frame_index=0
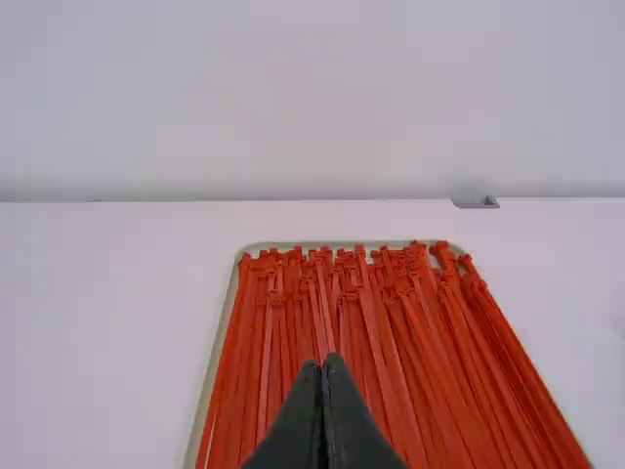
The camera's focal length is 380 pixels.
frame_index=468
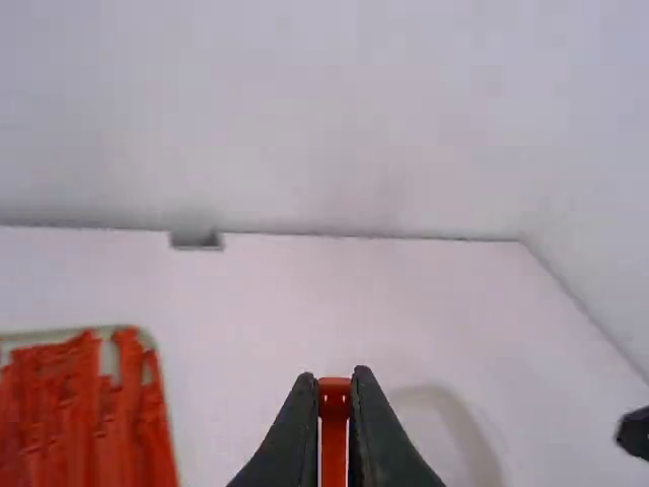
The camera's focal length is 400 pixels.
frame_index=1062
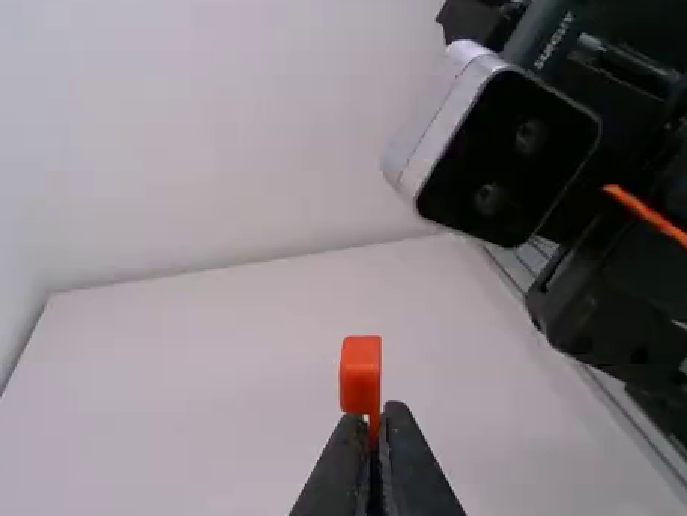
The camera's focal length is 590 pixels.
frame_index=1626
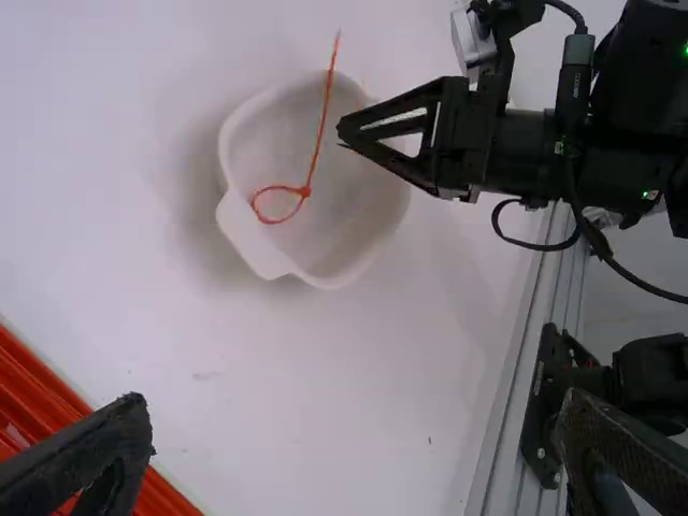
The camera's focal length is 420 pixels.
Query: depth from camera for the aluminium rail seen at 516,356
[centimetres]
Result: 53.4cm
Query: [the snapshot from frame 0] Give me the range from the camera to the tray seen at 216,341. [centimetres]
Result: 33.3cm
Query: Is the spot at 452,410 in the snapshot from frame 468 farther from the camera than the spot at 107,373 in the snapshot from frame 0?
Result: Yes
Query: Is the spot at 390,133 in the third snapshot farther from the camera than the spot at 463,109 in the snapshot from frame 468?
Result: Yes
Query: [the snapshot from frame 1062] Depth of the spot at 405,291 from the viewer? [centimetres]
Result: 86.5cm
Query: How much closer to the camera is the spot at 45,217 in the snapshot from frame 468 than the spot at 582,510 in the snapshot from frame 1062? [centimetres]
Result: 9.9cm
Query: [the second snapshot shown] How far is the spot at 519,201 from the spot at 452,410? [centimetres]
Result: 55.9cm
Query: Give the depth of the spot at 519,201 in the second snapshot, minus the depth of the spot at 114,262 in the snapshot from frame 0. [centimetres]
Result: 42.5cm
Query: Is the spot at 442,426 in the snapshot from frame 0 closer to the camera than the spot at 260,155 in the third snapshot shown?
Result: Yes
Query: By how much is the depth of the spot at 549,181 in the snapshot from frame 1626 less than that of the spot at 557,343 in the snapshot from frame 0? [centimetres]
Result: 8.4cm
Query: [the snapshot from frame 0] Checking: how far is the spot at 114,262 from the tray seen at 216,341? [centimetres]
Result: 18.3cm
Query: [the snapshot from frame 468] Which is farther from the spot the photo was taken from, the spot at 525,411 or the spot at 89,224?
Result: The spot at 525,411
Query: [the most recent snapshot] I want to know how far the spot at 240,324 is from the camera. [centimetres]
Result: 28.2cm
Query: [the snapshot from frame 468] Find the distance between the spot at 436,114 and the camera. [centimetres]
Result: 55.2cm
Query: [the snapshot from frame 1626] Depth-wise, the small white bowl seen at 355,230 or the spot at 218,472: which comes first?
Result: The spot at 218,472
